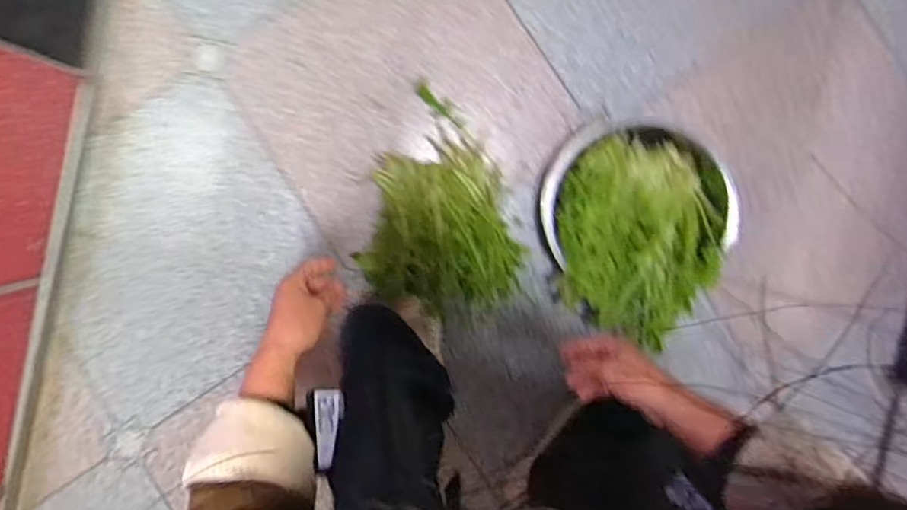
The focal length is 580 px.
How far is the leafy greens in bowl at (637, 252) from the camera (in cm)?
108.1
